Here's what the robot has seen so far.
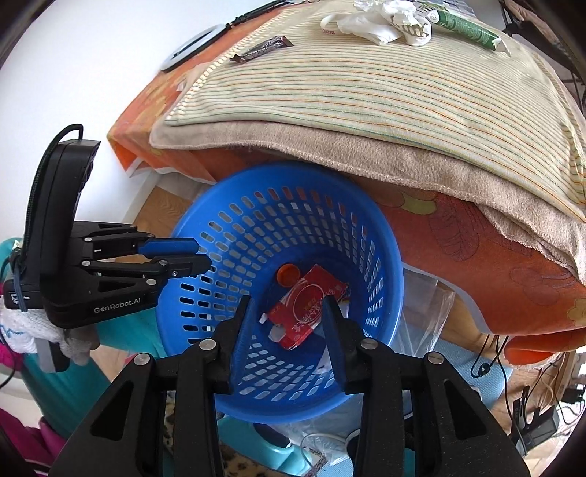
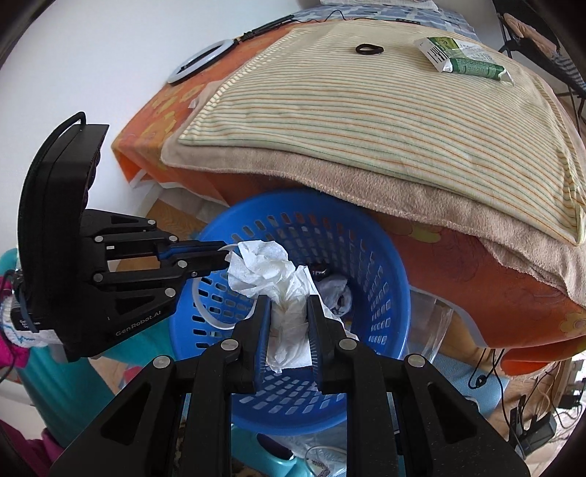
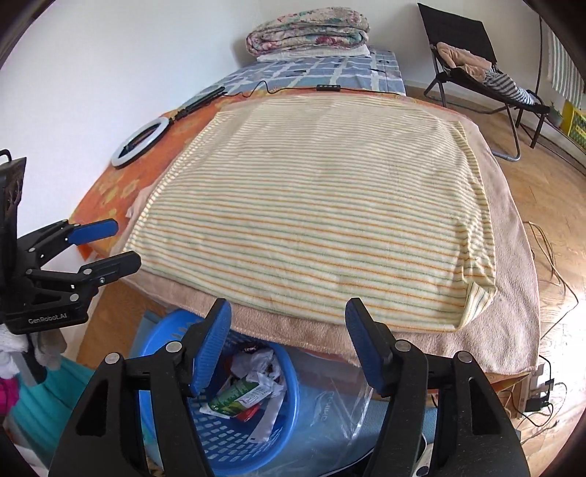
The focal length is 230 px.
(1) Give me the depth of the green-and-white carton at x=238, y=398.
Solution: 0.327 m
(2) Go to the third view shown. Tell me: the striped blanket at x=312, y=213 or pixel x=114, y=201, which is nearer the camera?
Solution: the striped blanket at x=312, y=213
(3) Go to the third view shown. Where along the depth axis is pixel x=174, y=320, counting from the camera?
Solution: 0.298 m
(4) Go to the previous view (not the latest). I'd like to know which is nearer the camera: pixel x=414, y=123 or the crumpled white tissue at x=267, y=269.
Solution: the crumpled white tissue at x=267, y=269
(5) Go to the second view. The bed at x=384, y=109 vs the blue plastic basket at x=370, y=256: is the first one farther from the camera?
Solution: no
